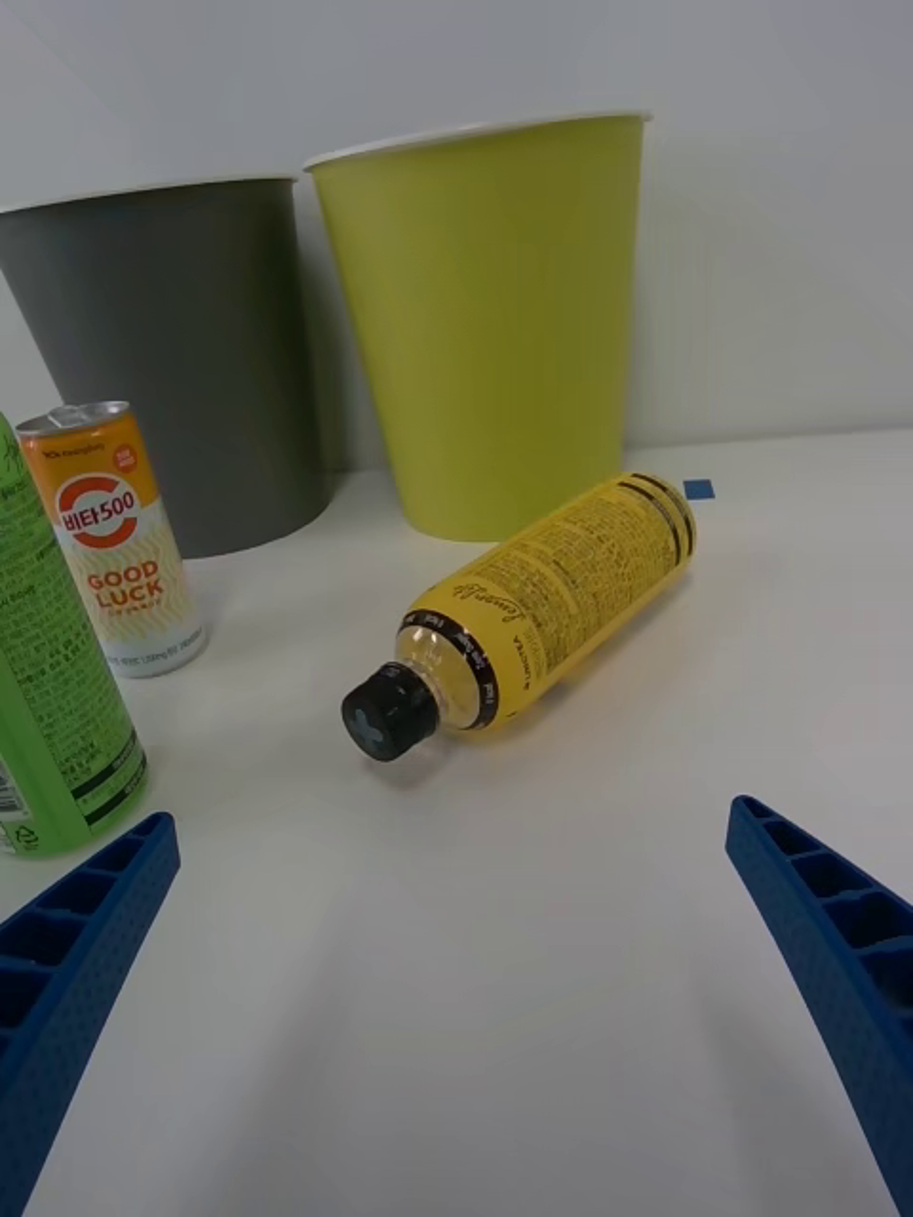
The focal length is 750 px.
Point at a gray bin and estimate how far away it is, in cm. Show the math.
Pixel: (204, 314)
Edges: (55, 385), (307, 358)
Size in pixels = √((307 − 55)² + (385 − 358)²) = 253 px
True size ≈ 16.6 cm
Depth = focal length × true size ÷ size in pixels = 750 × 16.6 ÷ 253 = 49.2 cm
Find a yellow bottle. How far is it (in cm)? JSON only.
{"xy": [495, 636], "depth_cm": 28.2}
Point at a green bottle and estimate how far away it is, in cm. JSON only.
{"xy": [71, 753], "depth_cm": 27.0}
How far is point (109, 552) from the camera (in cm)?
35.2
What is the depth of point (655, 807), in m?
0.266
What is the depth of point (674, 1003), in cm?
20.2
